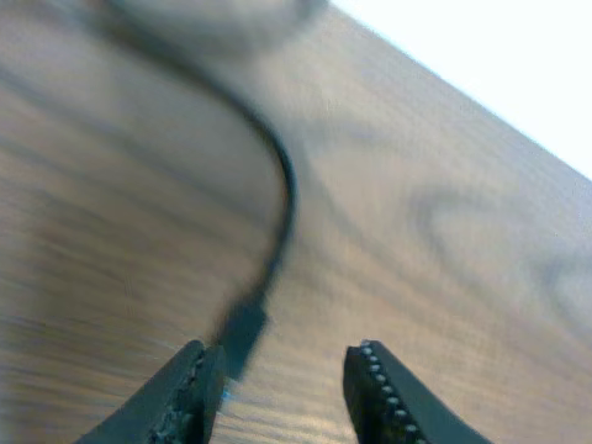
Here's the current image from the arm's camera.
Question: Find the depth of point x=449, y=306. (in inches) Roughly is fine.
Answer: approx. 9 in

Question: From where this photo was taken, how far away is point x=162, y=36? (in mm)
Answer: approx. 163 mm

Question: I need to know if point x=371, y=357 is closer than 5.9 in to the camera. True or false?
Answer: true

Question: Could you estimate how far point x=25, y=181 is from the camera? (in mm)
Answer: approx. 131 mm

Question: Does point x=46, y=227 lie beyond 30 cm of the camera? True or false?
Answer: false

